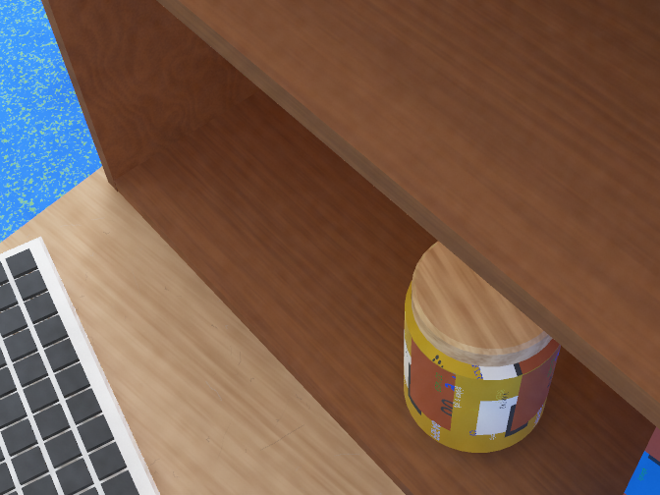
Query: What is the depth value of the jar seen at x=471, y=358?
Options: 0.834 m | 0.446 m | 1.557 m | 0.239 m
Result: 0.446 m
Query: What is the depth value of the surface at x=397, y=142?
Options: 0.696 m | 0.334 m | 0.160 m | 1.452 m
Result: 0.334 m
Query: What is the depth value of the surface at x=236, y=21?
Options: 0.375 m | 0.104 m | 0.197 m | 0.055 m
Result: 0.375 m
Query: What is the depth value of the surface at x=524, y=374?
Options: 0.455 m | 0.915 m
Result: 0.455 m
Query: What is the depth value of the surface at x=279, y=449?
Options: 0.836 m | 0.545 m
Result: 0.545 m
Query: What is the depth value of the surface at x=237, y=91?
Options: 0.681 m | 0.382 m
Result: 0.681 m
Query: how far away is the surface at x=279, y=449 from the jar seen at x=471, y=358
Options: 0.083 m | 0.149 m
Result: 0.149 m
